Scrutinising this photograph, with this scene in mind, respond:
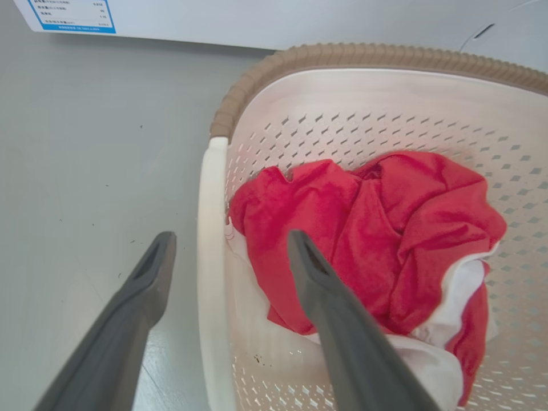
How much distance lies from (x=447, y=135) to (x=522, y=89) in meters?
0.053

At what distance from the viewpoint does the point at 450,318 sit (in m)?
0.199

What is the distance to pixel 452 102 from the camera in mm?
217

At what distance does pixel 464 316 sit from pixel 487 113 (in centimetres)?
14.8

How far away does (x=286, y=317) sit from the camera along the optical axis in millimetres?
235

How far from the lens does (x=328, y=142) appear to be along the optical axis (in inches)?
9.14

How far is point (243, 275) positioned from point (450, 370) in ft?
0.516

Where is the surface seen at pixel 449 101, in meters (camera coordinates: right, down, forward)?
(0.127, -0.076, 0.215)

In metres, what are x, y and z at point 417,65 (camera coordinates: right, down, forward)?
(0.092, -0.090, 0.188)

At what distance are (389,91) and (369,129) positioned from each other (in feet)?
0.106

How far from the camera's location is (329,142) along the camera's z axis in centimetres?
23.4

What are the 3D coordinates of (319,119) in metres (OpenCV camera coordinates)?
(0.033, -0.063, 0.210)

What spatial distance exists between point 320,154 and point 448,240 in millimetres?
113

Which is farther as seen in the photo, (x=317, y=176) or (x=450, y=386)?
(x=317, y=176)

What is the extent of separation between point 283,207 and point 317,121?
7.7 centimetres

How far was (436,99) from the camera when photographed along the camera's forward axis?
213 millimetres

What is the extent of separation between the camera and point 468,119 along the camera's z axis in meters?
0.229

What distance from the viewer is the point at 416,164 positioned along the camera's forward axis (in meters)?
0.242

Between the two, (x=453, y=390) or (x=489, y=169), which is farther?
(x=489, y=169)

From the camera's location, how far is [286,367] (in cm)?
23.9
